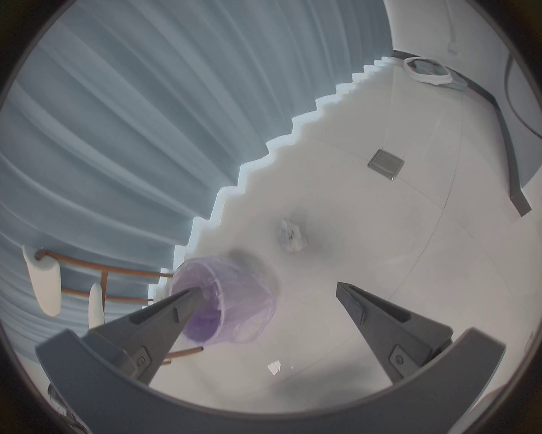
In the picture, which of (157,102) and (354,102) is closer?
(157,102)

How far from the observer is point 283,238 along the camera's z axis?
0.492 metres

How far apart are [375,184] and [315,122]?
494 mm

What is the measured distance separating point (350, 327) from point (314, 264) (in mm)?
233

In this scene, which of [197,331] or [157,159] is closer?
[197,331]

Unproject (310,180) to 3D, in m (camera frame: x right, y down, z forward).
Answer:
(0.162, -0.149, 0.583)

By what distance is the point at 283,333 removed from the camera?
1.347ft

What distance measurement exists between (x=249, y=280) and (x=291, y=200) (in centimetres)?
35.5

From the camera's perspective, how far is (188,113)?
431 mm

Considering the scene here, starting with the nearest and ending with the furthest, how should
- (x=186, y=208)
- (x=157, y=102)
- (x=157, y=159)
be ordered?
(x=157, y=102)
(x=157, y=159)
(x=186, y=208)

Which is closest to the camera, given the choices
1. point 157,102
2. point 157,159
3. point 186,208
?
point 157,102

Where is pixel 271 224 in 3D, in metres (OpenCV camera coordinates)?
(0.003, 0.029, 0.585)

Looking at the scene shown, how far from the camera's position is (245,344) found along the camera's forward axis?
443mm

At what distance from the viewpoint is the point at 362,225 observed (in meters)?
0.437

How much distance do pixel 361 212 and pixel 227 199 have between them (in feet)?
2.046

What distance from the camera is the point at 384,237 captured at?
392 mm

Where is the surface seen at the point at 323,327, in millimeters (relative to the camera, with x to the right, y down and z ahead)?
(164, 341, 372)

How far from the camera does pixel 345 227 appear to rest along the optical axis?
18.09 inches

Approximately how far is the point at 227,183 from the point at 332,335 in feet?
2.472

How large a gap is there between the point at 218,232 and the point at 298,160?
0.513 metres

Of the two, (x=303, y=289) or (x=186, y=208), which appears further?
(x=186, y=208)

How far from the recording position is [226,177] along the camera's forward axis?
2.155ft

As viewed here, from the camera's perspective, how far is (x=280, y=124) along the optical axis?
0.656m
